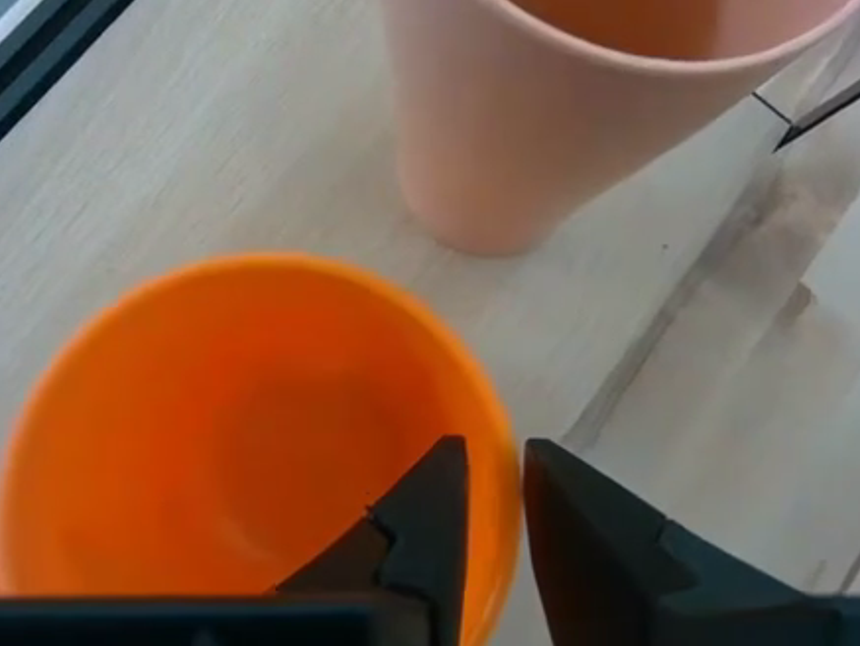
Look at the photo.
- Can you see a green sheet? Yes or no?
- No.
